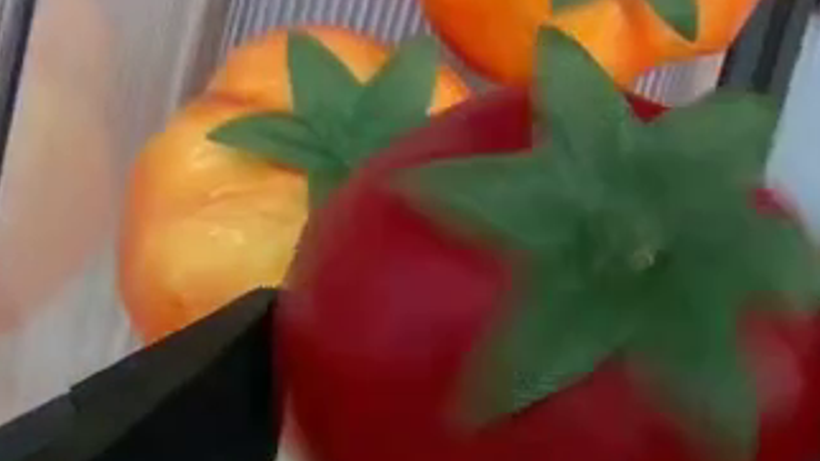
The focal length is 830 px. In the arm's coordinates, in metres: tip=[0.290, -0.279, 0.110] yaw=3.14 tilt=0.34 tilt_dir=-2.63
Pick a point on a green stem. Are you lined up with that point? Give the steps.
Green stem: pixel (561, 360)
Going straight down, the gripper lands at: (555, 329)
Gap right in the picture ≈ -0.013 m
Gap up in the picture ≈ 0.010 m (as if seen from straight overhead; perspective puts the point's pixel below the landing spot)
Picture right, in the arm's axes = (cos(yaw), sin(yaw)) = (cos(3.14), sin(3.14)) = (-1.000, 0.002)
Picture up, in the arm's axes = (-sin(yaw), cos(yaw)) = (-0.002, -1.000)
Move = gap right × picture right + gap up × picture up = -0.013 × (-1.000, 0.002) + 0.010 × (-0.002, -1.000) = (0.013, -0.010) m
New position = tip + move = (0.290, -0.279) + (0.013, -0.010) = (0.303, -0.289) m
Length of the move = √(0.013² + (-0.010)²) = 0.016 m
Lined up (within 0.02 m)? 0.016 < 0.02, so yes
